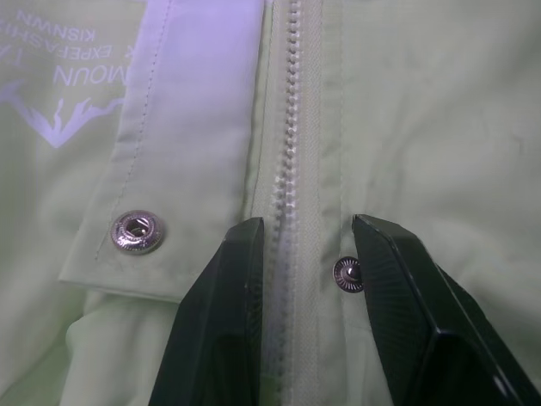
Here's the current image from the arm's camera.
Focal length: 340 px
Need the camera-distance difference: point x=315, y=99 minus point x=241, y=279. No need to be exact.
Around 4 cm.

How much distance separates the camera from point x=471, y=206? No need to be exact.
Around 10 cm.

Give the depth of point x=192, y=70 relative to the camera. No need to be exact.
Around 12 cm.

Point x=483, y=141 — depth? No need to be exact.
Around 10 cm.

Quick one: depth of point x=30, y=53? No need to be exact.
Around 12 cm.

